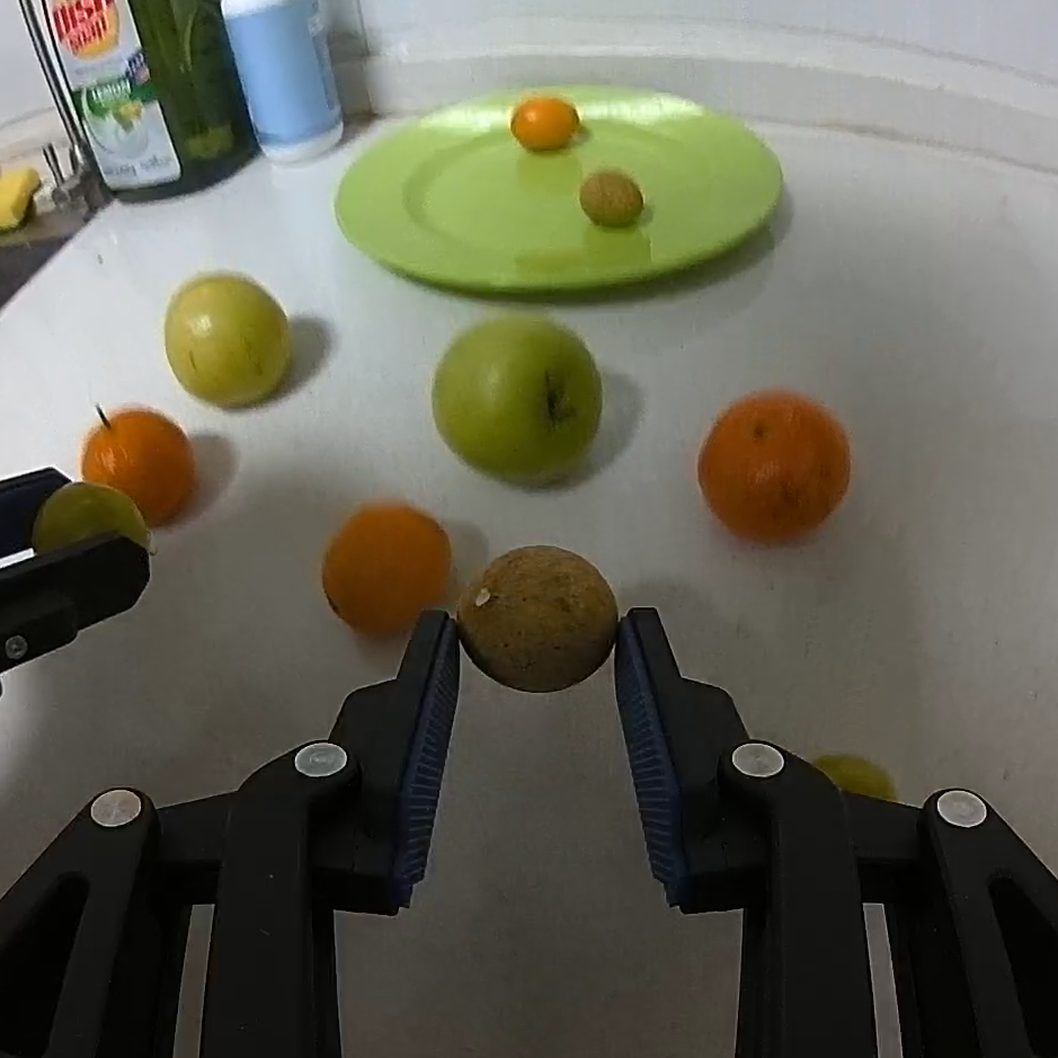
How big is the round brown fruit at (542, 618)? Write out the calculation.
True size ≈ 2.6 cm
Endpoints: (489, 677), (591, 565)
Size in the image = √((591 - 489)² + (677 - 565)²) = 151 px
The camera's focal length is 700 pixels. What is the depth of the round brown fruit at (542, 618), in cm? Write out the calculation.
Depth = focal length · true size / size in the image = 700 · 2.6 / 151 = 12.1 cm
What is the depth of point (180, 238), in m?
0.359
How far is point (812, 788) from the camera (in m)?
0.071
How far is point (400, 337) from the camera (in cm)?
26.9
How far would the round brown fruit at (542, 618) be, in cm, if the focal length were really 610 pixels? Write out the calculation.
Depth = focal length · true size / size in the image = 610 · 2.6 / 151 = 10.5 cm
